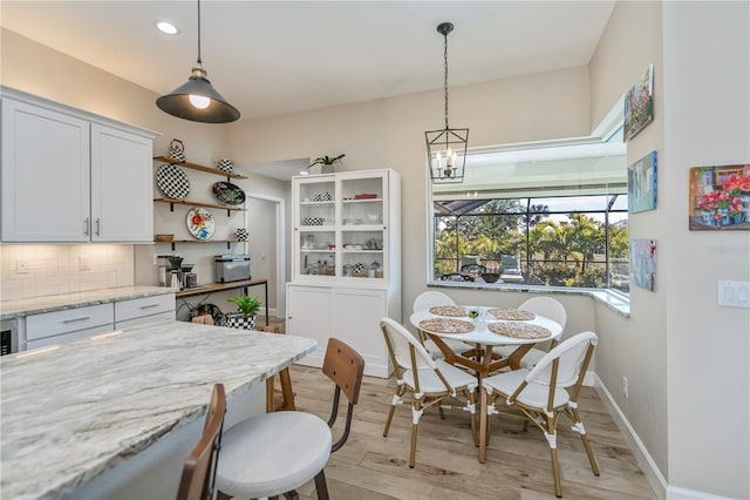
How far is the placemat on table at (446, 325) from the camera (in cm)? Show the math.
Edge pixels: (418, 324), (474, 327)
Real size: about 40.6 cm
Size in pixels = sqrt((474 - 418)^2 + (327 - 324)^2) = 56 px
Focal length: about 330 px
Distance = focal length * real size / size in pixels = 330 * 40.6 / 56 = 239.2 cm
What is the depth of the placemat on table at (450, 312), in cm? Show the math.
Edge pixels: (428, 311), (466, 311)
Real size: about 32.9 cm
Size in pixels = 466 - 428 = 38 px
Distance = focal length * real size / size in pixels = 330 * 32.9 / 38 = 285.7 cm
